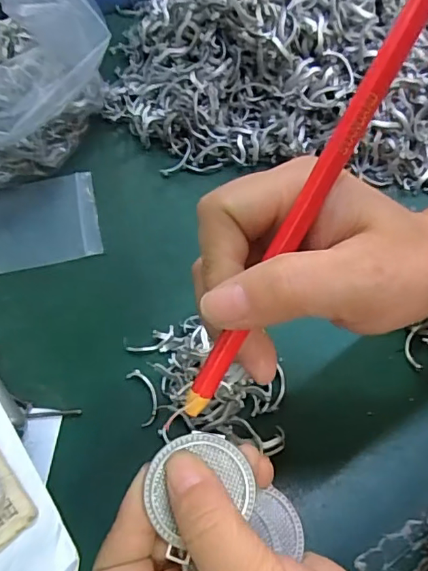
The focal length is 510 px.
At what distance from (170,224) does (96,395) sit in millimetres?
141

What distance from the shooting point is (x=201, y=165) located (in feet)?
1.334

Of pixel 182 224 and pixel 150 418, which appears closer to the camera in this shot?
pixel 150 418

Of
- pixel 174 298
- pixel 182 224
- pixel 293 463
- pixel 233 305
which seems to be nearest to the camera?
pixel 233 305

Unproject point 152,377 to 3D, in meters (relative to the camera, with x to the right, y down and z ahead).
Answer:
(-0.037, 0.056, 0.309)

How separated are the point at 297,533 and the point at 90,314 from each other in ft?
0.630

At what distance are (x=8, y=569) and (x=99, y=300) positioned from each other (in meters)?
0.187

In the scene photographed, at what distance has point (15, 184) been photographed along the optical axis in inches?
16.01

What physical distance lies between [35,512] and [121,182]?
278 millimetres

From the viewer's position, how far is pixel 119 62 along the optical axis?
1.606 feet

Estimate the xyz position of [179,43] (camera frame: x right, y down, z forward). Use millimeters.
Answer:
(-28, -195, 423)

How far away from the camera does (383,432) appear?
29.2 cm

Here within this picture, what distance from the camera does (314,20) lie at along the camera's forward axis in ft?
1.306

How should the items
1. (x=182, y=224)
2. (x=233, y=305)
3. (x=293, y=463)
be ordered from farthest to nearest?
(x=182, y=224) > (x=293, y=463) > (x=233, y=305)

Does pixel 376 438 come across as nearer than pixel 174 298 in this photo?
Yes

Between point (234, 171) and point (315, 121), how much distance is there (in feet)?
0.245

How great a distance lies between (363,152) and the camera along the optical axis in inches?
15.41

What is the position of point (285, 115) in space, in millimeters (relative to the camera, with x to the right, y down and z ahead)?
(54, -129, 394)

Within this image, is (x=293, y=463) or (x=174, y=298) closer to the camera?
(x=293, y=463)

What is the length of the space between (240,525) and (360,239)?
104 millimetres

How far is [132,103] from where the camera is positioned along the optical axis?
17.23 inches

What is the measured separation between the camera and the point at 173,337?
322 mm

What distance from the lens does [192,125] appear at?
403 millimetres
